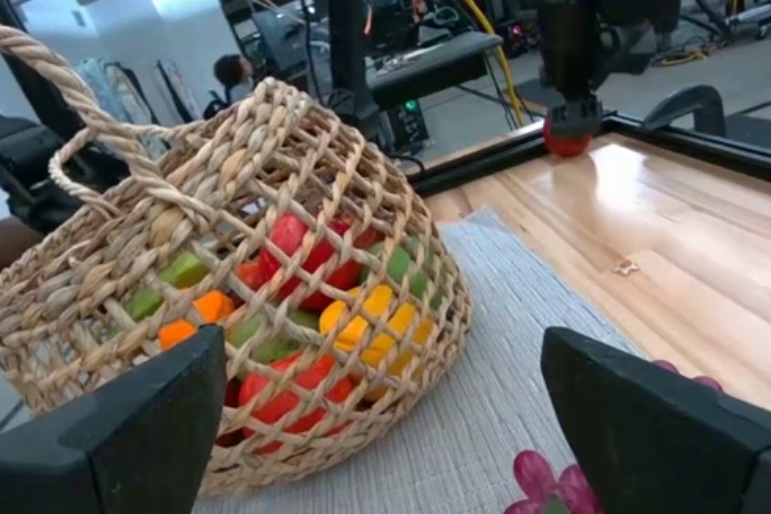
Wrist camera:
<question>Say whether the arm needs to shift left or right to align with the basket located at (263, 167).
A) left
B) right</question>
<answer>A)</answer>
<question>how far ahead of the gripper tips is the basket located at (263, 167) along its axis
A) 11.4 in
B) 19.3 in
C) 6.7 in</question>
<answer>C)</answer>
